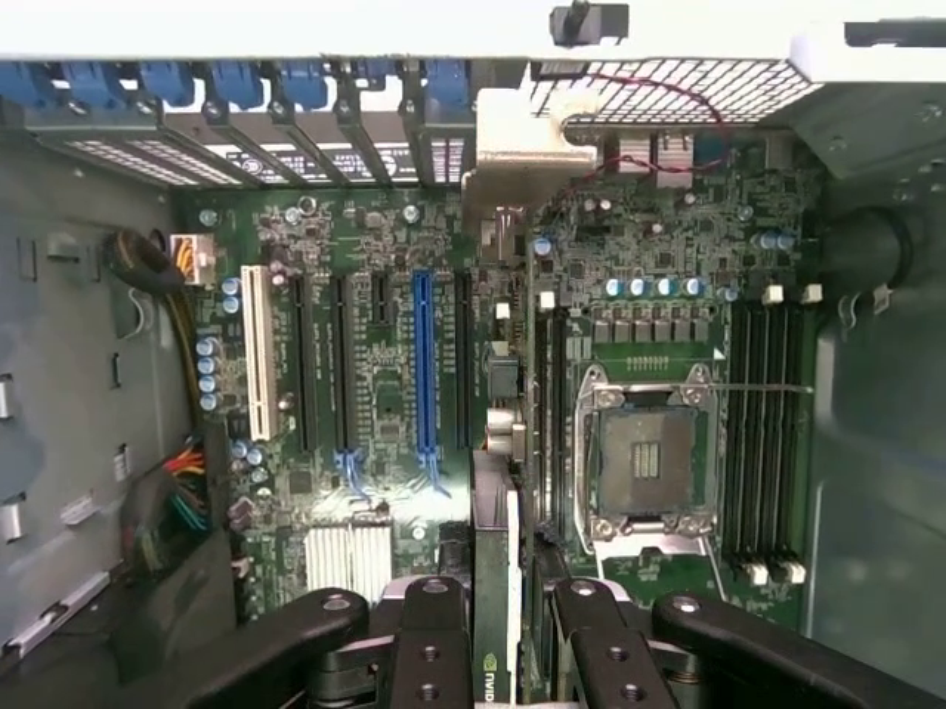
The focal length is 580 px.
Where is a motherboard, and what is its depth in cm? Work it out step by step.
Position in the image: (625, 325)
Edges: (200, 372), (809, 382)
Apparent size = sqrt((809 - 200)^2 + (382 - 372)^2) = 609 px
True size: about 31.4 cm
Depth = focal length * true size / apparent size = 580 * 31.4 / 609 = 29.9 cm
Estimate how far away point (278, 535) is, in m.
0.30
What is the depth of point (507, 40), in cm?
14.0
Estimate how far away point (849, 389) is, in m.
0.29
